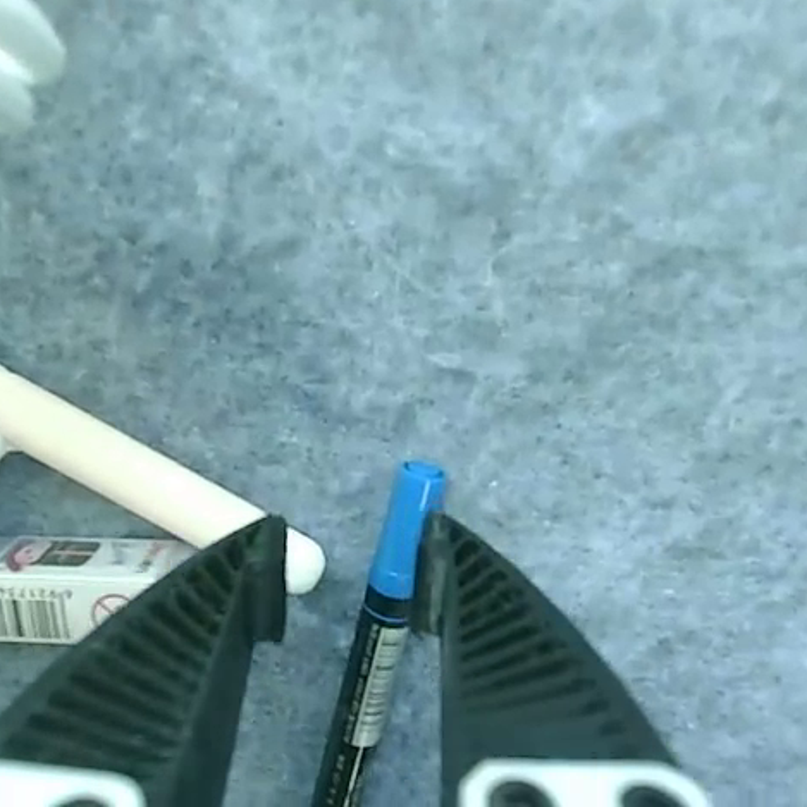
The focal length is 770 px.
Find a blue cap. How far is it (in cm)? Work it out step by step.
Location: (418, 484)
Edge pixels: (389, 595), (427, 463)
Apparent size = √((427 − 389)² + (595 − 463)²) = 137 px
Real size ≈ 2.6 cm
Depth = focal length × real size / apparent size = 770 × 2.6 / 137 = 14.6 cm
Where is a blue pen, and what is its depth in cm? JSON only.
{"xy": [362, 711], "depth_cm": 15.4}
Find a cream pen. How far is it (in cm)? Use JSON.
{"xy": [43, 427], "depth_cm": 14.3}
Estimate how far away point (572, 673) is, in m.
0.093
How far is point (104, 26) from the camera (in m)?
0.133
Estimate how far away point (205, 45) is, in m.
0.132
